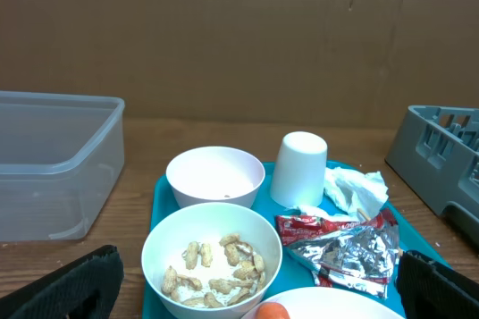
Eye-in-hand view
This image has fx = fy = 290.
In which direction, left or right, would the plate near <315, 301> travel across the frame if it were brought toward the middle?

left

Cutting the print down the middle and keeping only the right piece, would you still have most of the plate near <315, 301>?

yes

